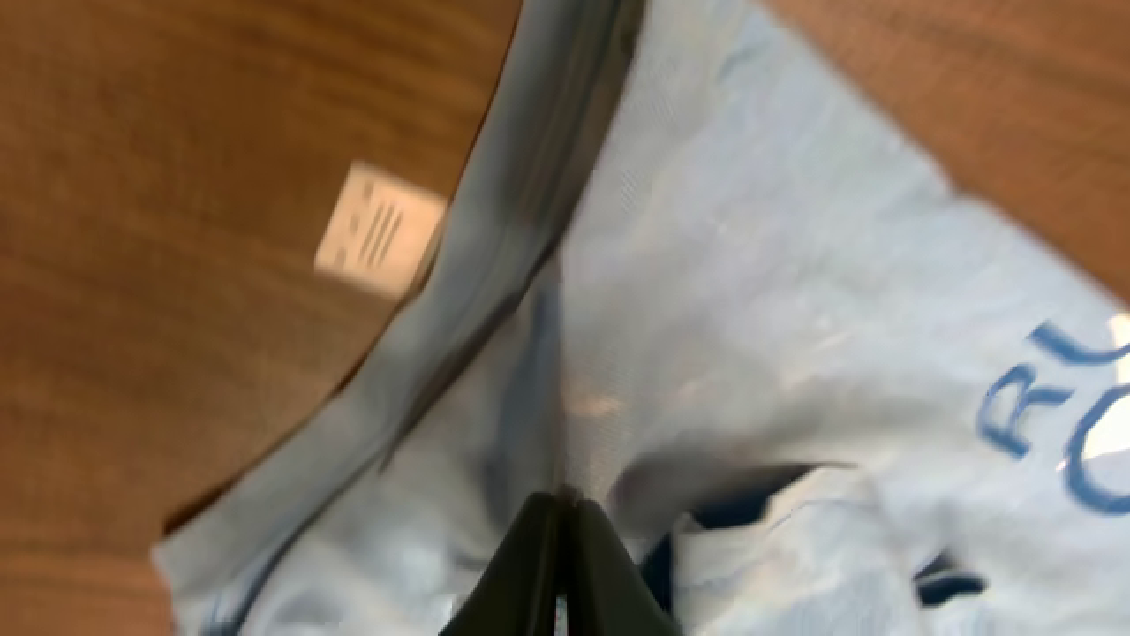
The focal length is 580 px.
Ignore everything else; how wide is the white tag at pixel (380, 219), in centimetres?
Around 2.3 cm, I'd say.

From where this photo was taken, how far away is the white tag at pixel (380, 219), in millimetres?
Close to 137 mm.

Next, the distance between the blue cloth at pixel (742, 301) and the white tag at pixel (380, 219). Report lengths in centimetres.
Roughly 9.3 cm.

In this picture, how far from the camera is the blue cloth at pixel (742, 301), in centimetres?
Estimated at 15.0 cm.

